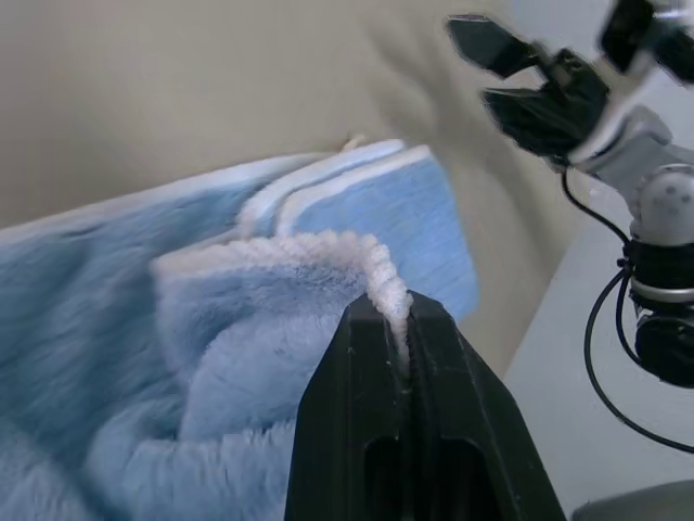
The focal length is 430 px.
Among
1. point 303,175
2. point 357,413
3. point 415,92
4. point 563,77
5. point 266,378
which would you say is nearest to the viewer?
point 357,413

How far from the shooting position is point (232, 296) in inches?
4.43

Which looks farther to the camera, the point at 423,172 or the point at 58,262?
the point at 423,172

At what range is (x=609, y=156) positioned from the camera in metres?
0.299

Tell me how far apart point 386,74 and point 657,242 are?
0.240m

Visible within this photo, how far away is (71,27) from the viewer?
0.168 meters

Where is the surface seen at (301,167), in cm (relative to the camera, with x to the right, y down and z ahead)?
(-2.2, -4.7, 21.1)

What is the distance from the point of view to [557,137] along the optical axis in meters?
0.267

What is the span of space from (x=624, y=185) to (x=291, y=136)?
9.68 inches

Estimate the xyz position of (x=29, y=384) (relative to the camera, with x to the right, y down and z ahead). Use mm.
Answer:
(-86, 33, 114)

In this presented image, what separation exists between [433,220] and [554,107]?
10.9 centimetres

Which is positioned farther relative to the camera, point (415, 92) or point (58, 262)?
point (415, 92)

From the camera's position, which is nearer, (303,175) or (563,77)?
(303,175)

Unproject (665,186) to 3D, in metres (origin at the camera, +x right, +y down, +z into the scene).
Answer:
(0.225, -0.054, 0.298)

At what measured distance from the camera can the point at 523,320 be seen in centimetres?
35.6

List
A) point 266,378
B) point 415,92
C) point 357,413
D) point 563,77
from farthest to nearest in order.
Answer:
point 415,92, point 563,77, point 266,378, point 357,413

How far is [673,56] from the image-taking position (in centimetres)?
24.0

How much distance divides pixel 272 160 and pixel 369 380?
16.2cm

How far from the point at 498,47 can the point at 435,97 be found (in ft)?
0.270

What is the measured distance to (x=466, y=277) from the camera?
0.826 ft

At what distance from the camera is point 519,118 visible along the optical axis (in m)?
0.262

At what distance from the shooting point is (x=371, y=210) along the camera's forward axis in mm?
214

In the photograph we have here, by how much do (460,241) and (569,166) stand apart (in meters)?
0.105
